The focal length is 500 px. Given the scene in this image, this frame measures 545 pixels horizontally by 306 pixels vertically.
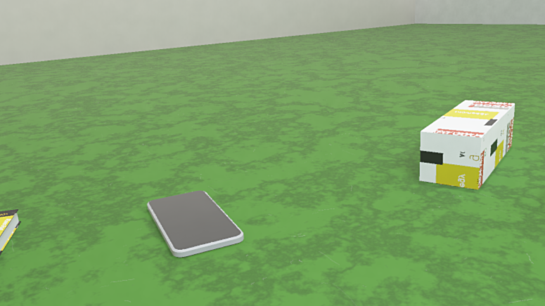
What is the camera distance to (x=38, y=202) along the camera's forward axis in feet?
2.095

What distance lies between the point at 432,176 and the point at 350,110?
444 mm

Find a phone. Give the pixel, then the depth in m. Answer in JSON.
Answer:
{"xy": [193, 224], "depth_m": 0.526}

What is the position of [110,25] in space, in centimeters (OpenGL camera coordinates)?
(-87.0, 68.5, -269.4)

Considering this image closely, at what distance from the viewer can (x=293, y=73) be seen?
1623 millimetres

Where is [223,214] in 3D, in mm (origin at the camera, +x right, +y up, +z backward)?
(-53, -67, -545)

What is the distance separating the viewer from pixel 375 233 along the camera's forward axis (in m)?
0.497

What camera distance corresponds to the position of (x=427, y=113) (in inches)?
38.45

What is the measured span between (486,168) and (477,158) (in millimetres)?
43

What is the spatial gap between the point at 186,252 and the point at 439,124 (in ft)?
1.173

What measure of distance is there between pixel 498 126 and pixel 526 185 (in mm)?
90

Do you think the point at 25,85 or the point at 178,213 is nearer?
the point at 178,213

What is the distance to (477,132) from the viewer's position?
1.914 feet

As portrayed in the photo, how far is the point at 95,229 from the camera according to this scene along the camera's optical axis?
1.804 feet

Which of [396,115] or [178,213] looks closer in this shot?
[178,213]

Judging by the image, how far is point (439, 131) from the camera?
599 mm

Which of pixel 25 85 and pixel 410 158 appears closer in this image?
pixel 410 158

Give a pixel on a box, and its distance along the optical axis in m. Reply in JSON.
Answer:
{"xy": [466, 144], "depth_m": 0.579}

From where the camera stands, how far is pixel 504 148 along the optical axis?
2.281ft
